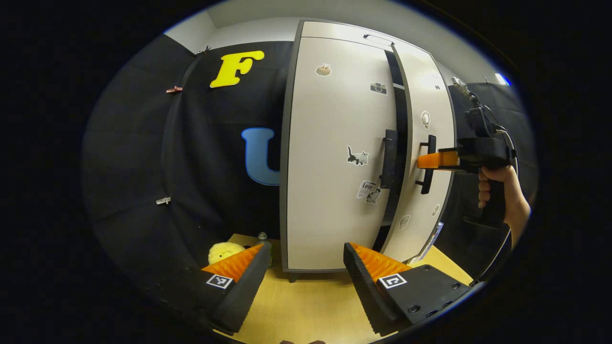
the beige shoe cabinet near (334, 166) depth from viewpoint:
0.338 m.
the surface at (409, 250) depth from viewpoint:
0.374 m.
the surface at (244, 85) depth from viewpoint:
0.622 m.
